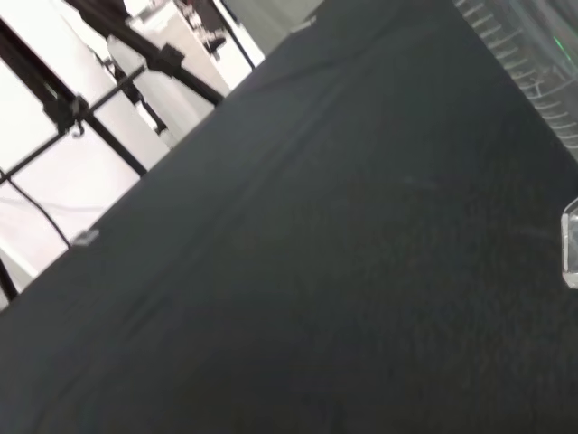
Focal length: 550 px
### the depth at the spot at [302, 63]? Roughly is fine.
around 25 inches

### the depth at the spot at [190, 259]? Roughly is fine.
around 15 inches

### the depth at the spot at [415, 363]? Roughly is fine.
around 8 inches

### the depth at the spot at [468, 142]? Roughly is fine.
around 12 inches

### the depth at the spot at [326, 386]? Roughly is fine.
around 9 inches

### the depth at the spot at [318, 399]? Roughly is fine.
around 9 inches

